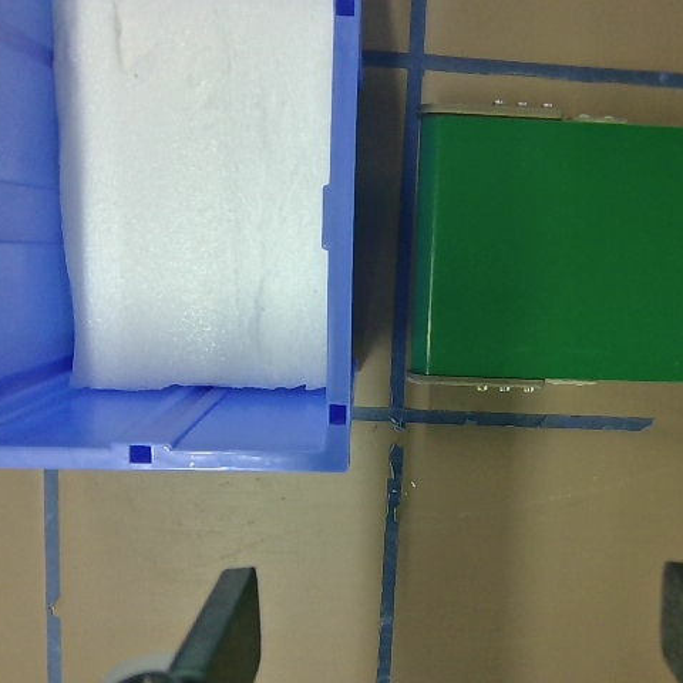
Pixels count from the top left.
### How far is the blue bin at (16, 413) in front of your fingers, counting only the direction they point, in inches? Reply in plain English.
The blue bin at (16, 413) lies ahead of the gripper tips, along the gripper axis, by 8.0 in.

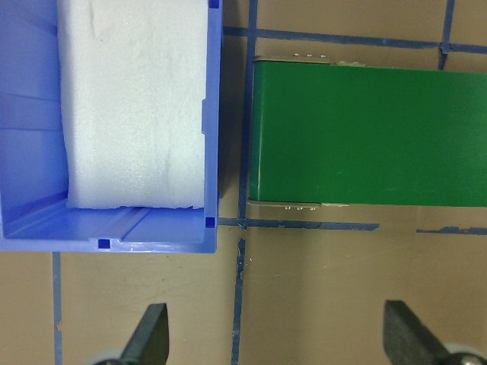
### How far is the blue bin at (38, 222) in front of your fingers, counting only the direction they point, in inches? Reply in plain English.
The blue bin at (38, 222) lies ahead of the gripper tips, along the gripper axis, by 7.9 in.

